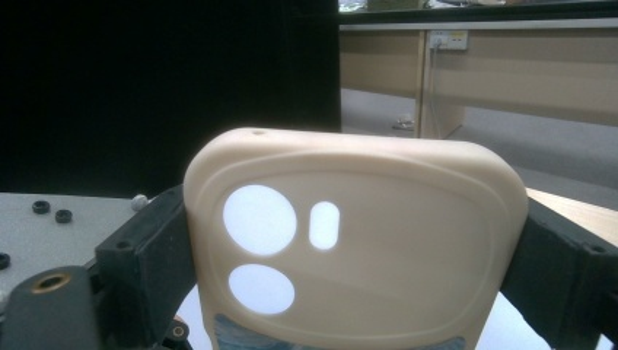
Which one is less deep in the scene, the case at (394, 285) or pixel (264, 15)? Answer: The case at (394, 285) is closest.
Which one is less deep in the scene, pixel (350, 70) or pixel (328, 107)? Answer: Pixel (328, 107) is closest.
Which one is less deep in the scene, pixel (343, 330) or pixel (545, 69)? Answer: Pixel (343, 330) is closest.
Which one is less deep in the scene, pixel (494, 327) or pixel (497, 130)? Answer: Pixel (494, 327) is closest.
